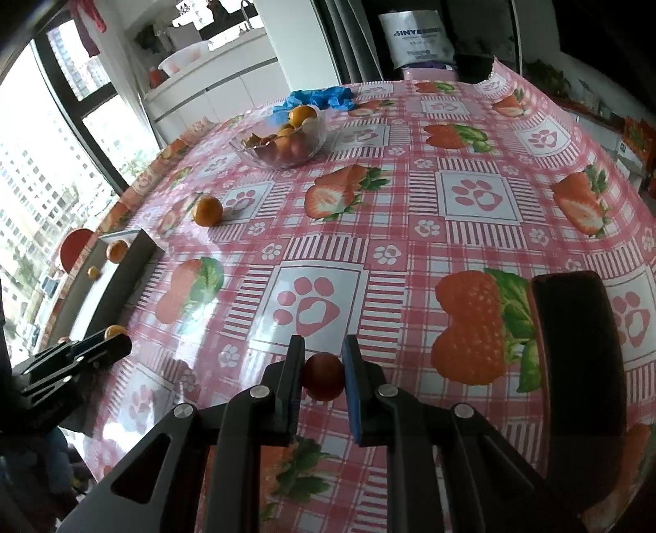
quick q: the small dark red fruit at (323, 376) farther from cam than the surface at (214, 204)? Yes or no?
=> no
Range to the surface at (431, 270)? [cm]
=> 15.6 centimeters
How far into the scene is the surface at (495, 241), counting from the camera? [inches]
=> 6.0 inches
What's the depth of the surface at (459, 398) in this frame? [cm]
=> 10.9 centimeters
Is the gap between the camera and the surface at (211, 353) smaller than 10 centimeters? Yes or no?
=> no
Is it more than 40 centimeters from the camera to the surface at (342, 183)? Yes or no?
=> no
